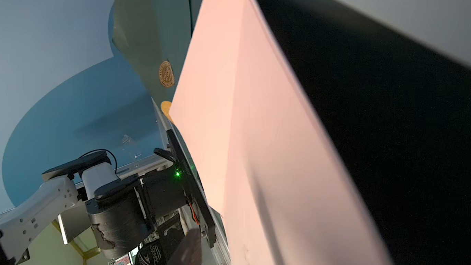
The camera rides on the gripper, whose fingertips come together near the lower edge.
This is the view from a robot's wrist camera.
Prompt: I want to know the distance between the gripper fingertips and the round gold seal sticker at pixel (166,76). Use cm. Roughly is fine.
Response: 20 cm

